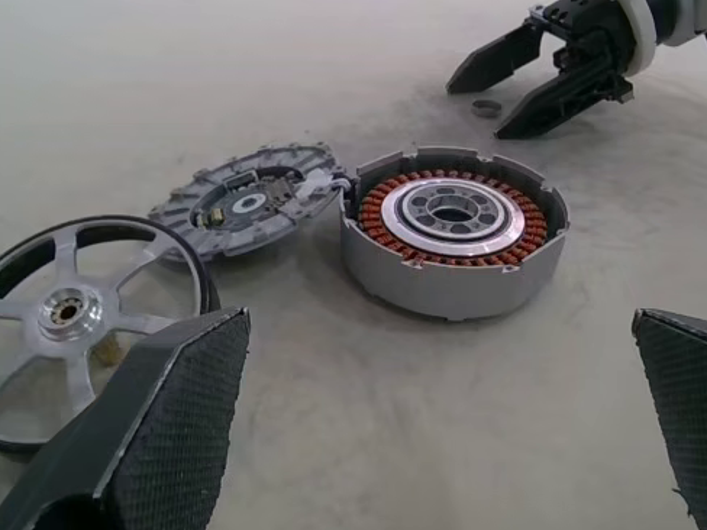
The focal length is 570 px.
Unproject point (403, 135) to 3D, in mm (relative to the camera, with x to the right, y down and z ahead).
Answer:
(33, -81, 364)

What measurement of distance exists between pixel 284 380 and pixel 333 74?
1.013ft

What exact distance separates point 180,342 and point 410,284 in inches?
5.47

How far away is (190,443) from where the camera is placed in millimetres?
77

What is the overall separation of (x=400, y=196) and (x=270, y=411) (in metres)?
0.107

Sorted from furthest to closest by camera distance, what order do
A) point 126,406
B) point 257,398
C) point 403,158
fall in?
point 403,158 → point 257,398 → point 126,406

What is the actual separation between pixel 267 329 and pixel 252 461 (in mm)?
58

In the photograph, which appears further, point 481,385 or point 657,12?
point 657,12

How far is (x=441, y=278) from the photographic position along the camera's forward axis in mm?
202

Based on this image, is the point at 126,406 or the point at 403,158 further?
the point at 403,158

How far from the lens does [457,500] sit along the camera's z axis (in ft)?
0.534

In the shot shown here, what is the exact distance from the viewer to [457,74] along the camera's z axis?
1.347 ft

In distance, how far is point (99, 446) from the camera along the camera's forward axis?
62 mm

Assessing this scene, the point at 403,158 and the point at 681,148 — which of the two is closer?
the point at 403,158

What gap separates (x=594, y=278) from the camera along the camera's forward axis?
0.793ft

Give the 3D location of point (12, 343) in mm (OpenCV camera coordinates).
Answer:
(-122, 29, 211)

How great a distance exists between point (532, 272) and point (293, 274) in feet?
0.324

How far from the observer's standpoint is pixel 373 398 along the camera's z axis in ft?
0.635

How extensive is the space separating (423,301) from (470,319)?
24 millimetres

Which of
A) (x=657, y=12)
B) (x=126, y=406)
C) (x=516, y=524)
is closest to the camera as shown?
(x=126, y=406)

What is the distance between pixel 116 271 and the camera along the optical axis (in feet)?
0.631

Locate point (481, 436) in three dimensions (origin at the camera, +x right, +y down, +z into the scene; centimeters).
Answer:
(4.1, 5.5, 18.0)

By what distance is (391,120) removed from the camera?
382mm
